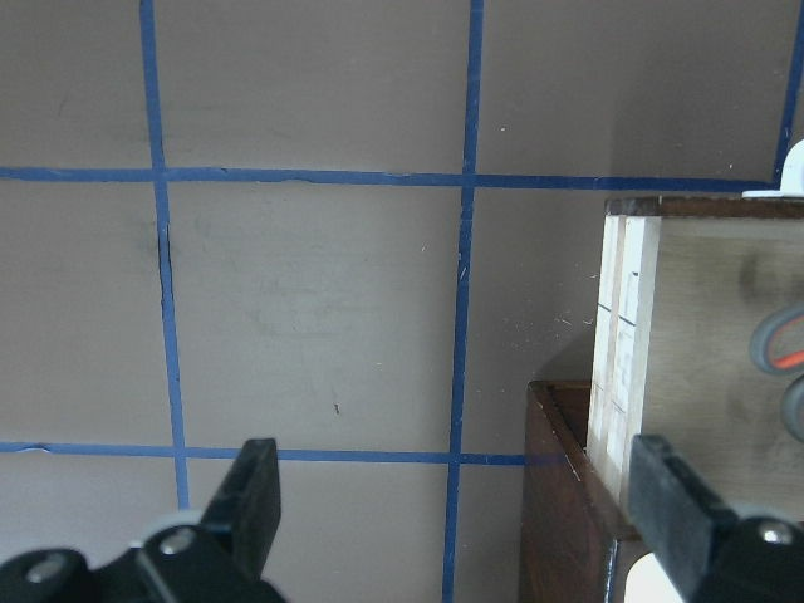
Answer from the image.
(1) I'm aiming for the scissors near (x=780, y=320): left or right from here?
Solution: right
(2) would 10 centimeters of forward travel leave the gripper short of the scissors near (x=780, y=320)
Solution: yes
